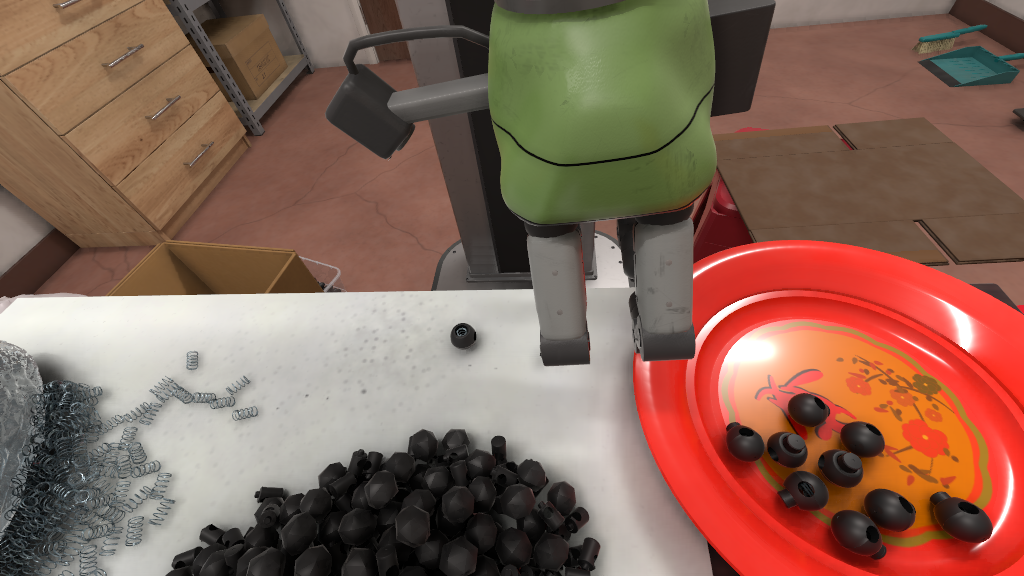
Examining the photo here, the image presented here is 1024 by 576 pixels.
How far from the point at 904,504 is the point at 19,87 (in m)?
1.90

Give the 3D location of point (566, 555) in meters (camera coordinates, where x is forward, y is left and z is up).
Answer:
(0.200, -0.026, -0.129)

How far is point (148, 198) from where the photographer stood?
1468mm

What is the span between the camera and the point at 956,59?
5.943 feet

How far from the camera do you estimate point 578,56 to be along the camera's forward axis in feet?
0.33

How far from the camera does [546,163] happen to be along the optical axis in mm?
113

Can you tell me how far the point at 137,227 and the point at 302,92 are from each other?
121.2cm

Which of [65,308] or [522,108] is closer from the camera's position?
[522,108]

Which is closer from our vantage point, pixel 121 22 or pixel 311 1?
pixel 121 22

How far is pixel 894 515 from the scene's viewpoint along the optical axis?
0.656 ft

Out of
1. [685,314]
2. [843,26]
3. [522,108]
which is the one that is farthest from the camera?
[843,26]

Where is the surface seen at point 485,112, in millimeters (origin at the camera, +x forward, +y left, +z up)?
(643, 41, 272)

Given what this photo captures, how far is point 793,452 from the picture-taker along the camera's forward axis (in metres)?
0.22

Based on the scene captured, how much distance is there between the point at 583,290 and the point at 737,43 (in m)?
0.09

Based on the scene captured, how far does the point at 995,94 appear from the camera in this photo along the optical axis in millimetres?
1624

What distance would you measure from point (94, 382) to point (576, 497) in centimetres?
37.3

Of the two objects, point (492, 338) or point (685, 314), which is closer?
point (685, 314)

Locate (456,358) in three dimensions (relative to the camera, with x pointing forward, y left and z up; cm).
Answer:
(30.1, 4.0, -5.1)

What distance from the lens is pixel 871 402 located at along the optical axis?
0.822 feet

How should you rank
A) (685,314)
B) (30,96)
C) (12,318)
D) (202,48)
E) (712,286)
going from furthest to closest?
(202,48), (30,96), (12,318), (712,286), (685,314)

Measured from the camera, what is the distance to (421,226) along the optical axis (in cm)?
148.2

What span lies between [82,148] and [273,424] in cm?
160.1

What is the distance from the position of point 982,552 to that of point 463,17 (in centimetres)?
65.9
